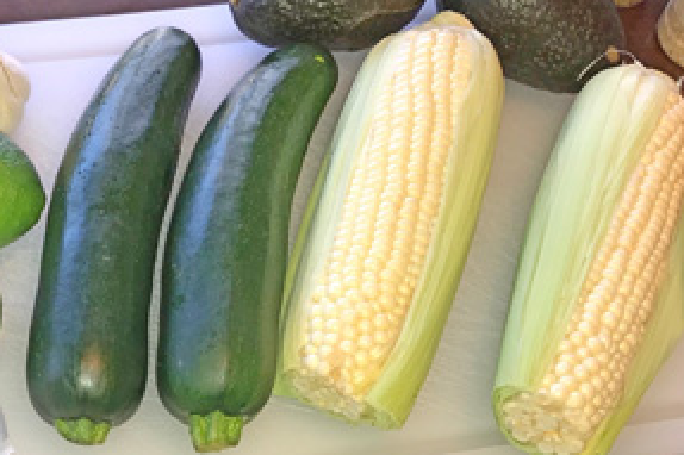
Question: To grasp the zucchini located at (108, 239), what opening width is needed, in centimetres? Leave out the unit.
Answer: 4.0

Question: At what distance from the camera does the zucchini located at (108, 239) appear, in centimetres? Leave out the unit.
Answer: 60.6

